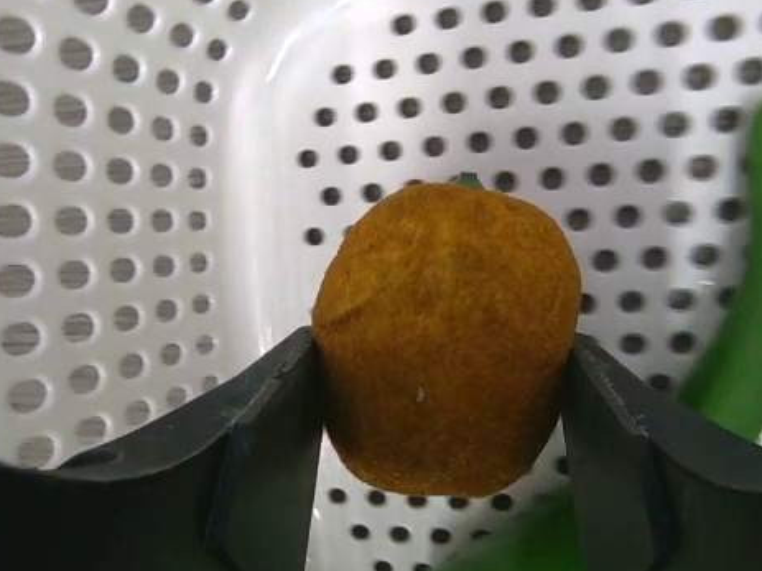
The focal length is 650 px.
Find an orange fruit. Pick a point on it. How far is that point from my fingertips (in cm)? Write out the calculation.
Where the fingertips would meet: at (446, 348), depth ≈ 14.9 cm
Orange fruit: at (446, 339), depth ≈ 11.6 cm
Forward = object depth - fingertip depth = 11.6 - 14.9 = -3.3 cm
Right of the fingertips ≈ 0.1 cm
Down from the fingertips ≈ -0.6 cm
Total distance = √(forward² + right² + down²) = √((-3.3)² + 0.1² + (-0.6)²) = 3.4 cm
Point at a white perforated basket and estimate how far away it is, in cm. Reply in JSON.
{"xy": [176, 124], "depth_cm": 15.9}
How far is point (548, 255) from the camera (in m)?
0.12
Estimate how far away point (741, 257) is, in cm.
15.5
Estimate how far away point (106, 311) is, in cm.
14.3
